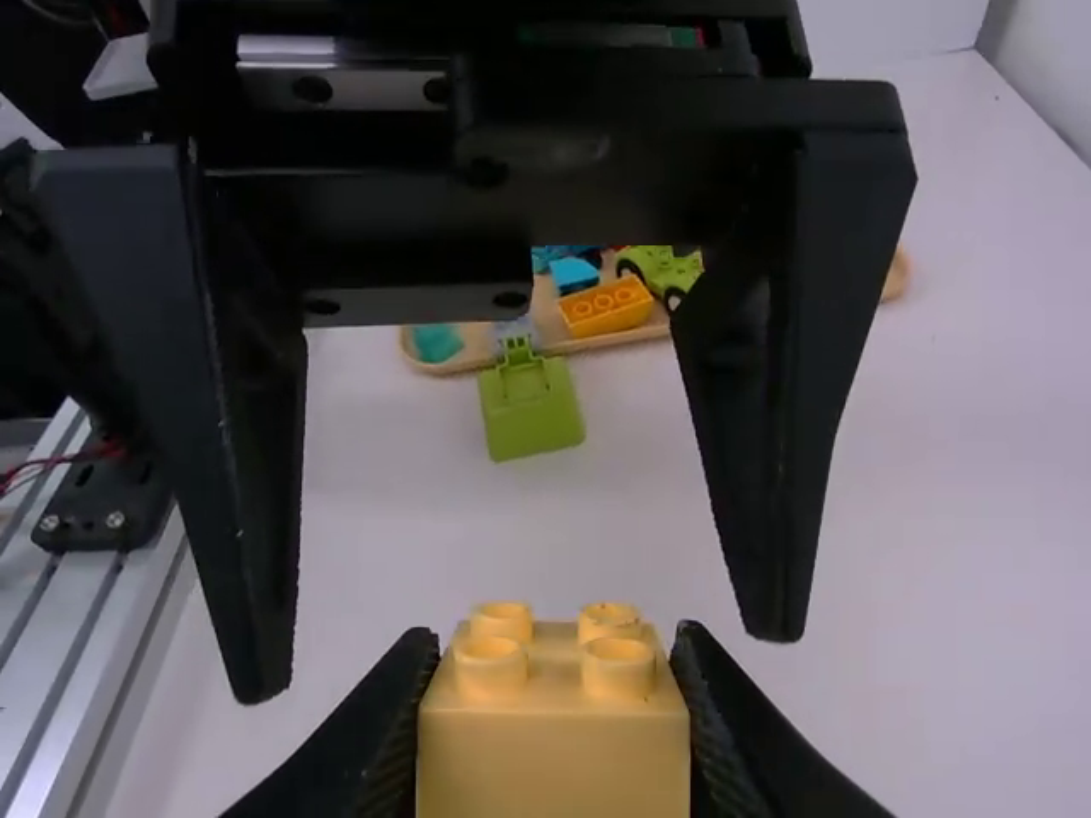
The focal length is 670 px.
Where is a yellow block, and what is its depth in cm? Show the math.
Position in the image: (548, 725)
Edge pixels: (420, 709), (686, 709)
Size in the image = 686 - 420 = 266 px
Actual size ≈ 3.0 cm
Distance = focal length * actual size / size in the image = 670 * 3.0 / 266 = 7.6 cm
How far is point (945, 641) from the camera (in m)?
0.326
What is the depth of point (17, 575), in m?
0.381
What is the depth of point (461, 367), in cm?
47.6
